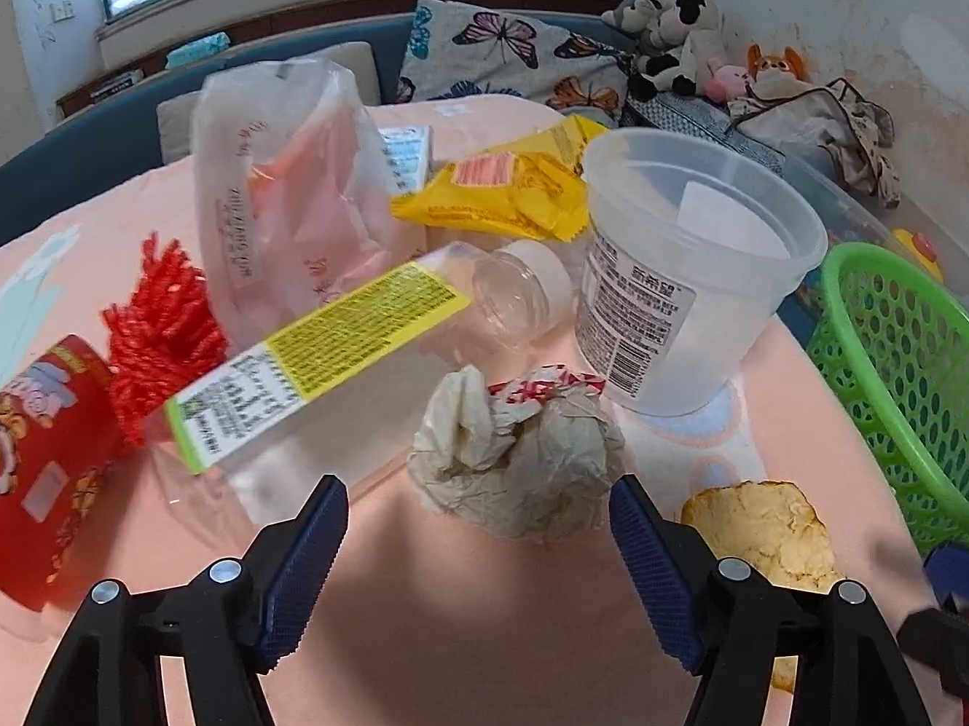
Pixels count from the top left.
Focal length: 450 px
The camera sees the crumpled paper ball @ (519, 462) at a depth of 4.9 in.
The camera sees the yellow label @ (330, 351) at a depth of 5.0 in.
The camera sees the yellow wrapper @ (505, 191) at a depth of 7.7 in.
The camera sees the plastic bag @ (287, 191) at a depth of 6.0 in.
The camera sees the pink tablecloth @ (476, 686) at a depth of 4.4 in.
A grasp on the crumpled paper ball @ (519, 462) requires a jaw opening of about 2.5 in.
